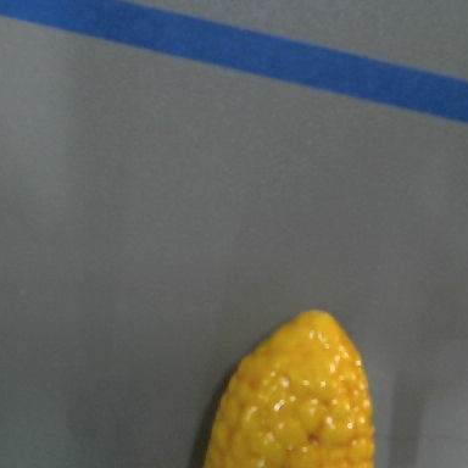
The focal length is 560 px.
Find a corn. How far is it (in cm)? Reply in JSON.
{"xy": [294, 427], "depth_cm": 12.8}
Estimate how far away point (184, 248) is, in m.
0.152
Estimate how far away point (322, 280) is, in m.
0.154
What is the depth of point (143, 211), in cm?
14.9
